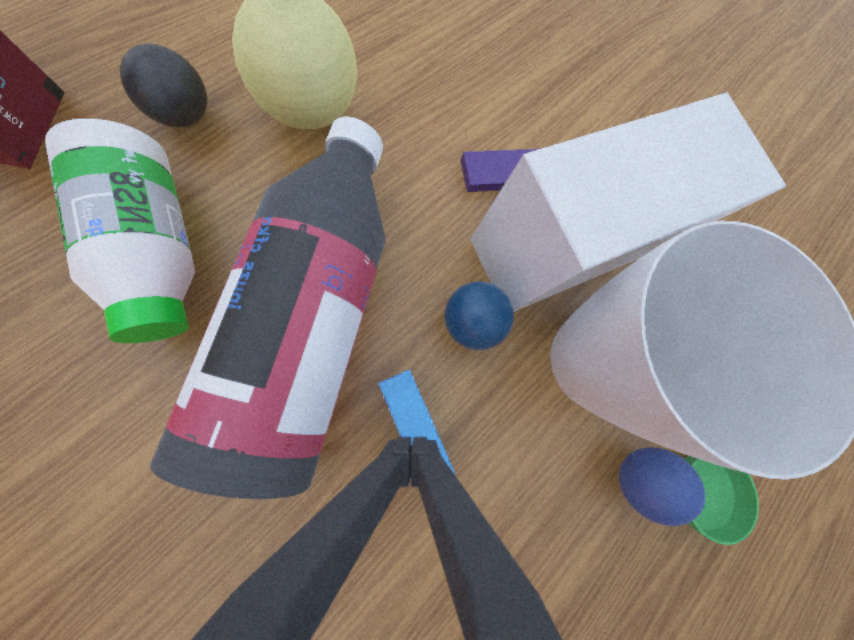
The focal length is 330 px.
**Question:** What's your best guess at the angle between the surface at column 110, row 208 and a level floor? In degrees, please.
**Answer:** 16°

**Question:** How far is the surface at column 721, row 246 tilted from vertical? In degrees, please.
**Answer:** 5°

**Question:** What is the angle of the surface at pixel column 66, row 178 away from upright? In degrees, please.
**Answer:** 69°

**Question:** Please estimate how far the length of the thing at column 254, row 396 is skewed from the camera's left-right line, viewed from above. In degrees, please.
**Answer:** 76°

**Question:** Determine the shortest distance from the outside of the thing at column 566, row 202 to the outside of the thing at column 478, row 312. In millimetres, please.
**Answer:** 5 millimetres

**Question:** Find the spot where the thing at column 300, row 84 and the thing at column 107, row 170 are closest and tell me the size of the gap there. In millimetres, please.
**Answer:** 57 millimetres

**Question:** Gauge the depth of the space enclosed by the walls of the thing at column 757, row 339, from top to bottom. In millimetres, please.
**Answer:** 95 millimetres

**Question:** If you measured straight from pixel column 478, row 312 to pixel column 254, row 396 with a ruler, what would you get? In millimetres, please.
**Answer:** 109 millimetres

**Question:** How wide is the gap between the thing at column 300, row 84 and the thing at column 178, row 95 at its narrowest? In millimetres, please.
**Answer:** 25 millimetres

